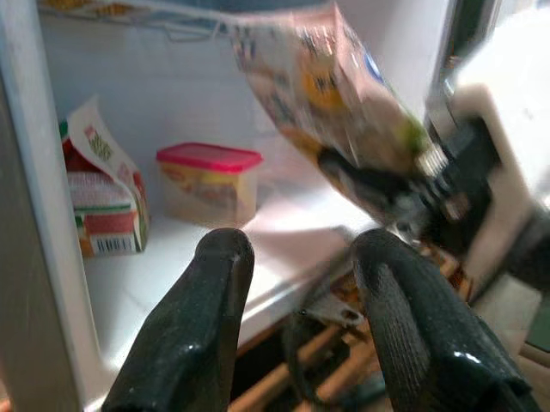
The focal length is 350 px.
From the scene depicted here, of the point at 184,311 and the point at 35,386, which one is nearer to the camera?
the point at 184,311

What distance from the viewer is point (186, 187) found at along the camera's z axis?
0.33m

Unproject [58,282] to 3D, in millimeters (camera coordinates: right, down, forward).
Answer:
(-91, 31, 144)

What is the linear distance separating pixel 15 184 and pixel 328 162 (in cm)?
14.7

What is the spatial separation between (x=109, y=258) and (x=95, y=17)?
0.676 ft

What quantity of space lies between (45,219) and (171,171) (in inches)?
7.73

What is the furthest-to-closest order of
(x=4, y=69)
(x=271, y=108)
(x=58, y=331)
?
(x=271, y=108), (x=58, y=331), (x=4, y=69)

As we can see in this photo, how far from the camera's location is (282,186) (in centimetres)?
43.2

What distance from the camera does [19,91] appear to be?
0.371 feet

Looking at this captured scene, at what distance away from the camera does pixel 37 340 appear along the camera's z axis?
0.15m

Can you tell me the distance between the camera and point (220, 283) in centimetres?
6.8

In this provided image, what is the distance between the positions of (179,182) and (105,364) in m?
0.18

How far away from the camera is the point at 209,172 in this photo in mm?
312

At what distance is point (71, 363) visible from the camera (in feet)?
0.53

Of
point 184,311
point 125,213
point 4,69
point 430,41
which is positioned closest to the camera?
point 184,311

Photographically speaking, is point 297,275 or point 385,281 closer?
point 385,281

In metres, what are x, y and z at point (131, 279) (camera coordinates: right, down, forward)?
(-0.104, 0.052, 0.249)

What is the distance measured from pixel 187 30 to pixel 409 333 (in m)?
0.40

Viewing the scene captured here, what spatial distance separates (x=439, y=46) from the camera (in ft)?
1.13

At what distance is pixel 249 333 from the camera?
242 mm

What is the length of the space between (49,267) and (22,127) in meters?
0.06

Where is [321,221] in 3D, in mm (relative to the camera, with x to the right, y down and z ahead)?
(47, 15, 366)

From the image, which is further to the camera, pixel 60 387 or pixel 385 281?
pixel 60 387
